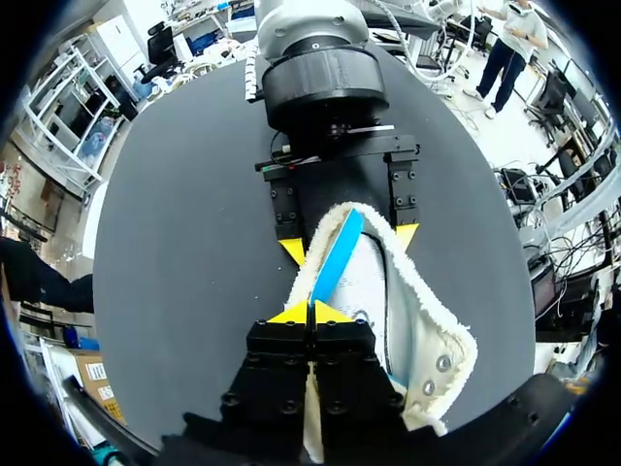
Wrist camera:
- I want the depth gap: how far behind the white fleece-lined sneaker @ (x=441, y=364) is pixel (x=407, y=309)? Use cm.
- roughly 4.5 cm
- What distance separates pixel (x=468, y=112) from the camera? Use cm.
- roughly 125.6 cm
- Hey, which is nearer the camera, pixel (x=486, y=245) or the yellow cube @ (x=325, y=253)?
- not in this picture
